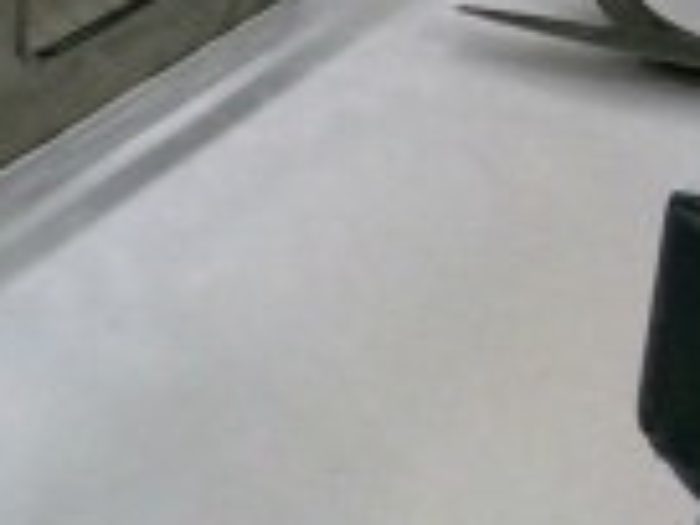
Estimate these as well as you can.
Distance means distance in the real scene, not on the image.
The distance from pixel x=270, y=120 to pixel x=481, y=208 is two inches.
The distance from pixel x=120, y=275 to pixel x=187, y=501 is two inches.
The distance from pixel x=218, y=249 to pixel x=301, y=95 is two inches.
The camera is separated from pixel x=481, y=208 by eleven inches.
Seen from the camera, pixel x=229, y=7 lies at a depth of eleven inches.
